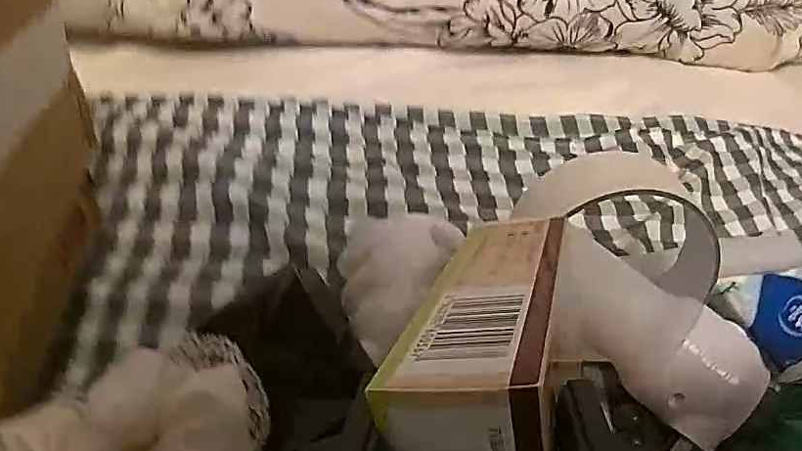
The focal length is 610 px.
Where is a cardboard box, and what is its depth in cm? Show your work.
Location: (462, 391)
Opposite edges: (386, 435), (552, 434)
Size in pixels = sqrt((552 - 386)**2 + (435 - 434)**2) = 166 px
Physical size ~ 2.8 cm
Depth = focal length * physical size / size in pixels = 610 * 2.8 / 166 = 10.3 cm
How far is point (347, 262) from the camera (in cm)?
22.0
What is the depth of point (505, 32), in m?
0.412
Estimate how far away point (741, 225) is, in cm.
31.4
